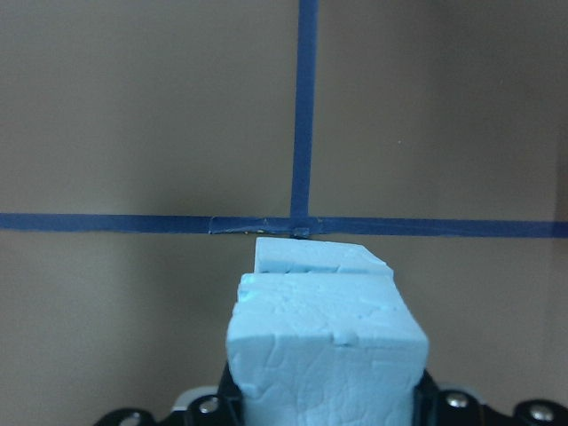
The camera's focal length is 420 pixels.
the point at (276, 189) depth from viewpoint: 220 mm
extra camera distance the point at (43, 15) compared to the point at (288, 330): 79 mm
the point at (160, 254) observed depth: 224 mm
